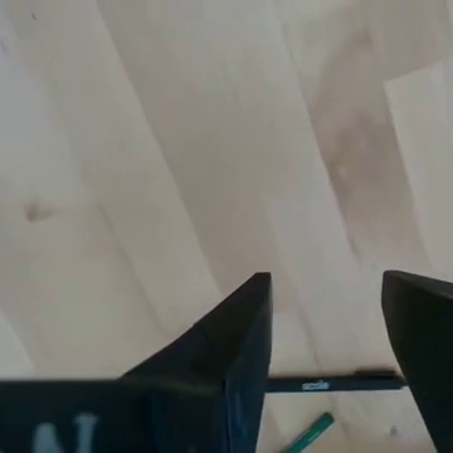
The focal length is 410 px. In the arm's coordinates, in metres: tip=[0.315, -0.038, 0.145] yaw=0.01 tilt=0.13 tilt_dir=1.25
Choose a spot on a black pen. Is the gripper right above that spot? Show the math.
Black pen: pixel (331, 383)
Going straight down, the gripper lands at: (296, 196)
Gap right in the picture: about 0.027 m
Gap up in the picture: about -0.142 m
Picture right, in the arm's axes = (cos(yaw), sin(yaw)) = (cos(0.01), sin(0.01)) = (1.000, 0.010)
Picture up, in the arm's axes = (-sin(yaw), cos(yaw)) = (-0.010, 1.000)
Move = gap right * picture right + gap up * picture up = 0.027 * (1.000, 0.010) + (-0.142) * (-0.010, 1.000) = (0.028, -0.142) m
Target = tip + move = (0.315, -0.038) + (0.028, -0.142) = (0.343, -0.180) m
Distance to move = sqrt(0.028^2 + (-0.142)^2) = 0.145 m
Lined up (within 0.02 m)? 0.145 >= 0.02, so no
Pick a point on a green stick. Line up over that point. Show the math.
Green stick: pixel (311, 432)
Going straight down, the gripper lands at: (296, 196)
Gap right in the picture: about 0.013 m
Gap up in the picture: about -0.188 m
Picture right, in the arm's axes = (cos(yaw), sin(yaw)) = (cos(0.01), sin(0.01)) = (1.000, 0.010)
Picture up, in the arm's axes = (-sin(yaw), cos(yaw)) = (-0.010, 1.000)
Move = gap right * picture right + gap up * picture up = 0.013 * (1.000, 0.010) + (-0.188) * (-0.010, 1.000) = (0.015, -0.188) m
Target = tip + move = (0.315, -0.038) + (0.015, -0.188) = (0.330, -0.226) m
Distance to move = sqrt(0.015^2 + (-0.188)^2) = 0.189 m
Lined up to begin with (within 0.02 m)? 0.189 >= 0.02, so no
